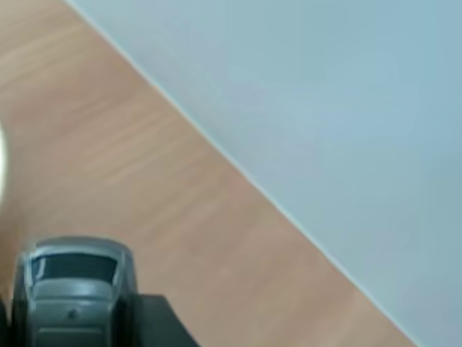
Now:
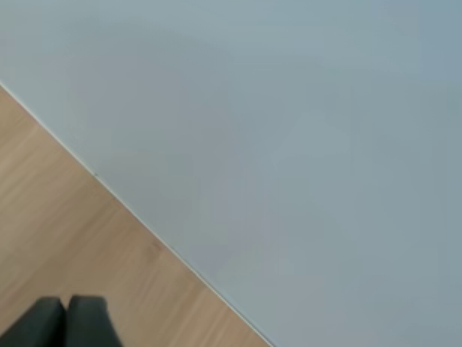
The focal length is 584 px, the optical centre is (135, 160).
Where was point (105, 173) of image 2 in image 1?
out of view
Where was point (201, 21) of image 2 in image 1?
out of view
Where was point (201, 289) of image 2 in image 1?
out of view
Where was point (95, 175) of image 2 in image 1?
out of view
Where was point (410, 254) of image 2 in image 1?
out of view
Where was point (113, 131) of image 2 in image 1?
out of view
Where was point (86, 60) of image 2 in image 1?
out of view
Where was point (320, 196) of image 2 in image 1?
out of view
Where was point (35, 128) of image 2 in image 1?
[357, 296]
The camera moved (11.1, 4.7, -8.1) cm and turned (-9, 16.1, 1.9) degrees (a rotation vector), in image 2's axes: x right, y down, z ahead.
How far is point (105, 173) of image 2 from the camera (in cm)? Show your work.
Same point in image 1: out of view, so can't triangulate
Depth ≈ 45.2 cm
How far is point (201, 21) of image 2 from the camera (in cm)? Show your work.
Same point in image 1: out of view, so can't triangulate
Depth ≈ 29.8 cm
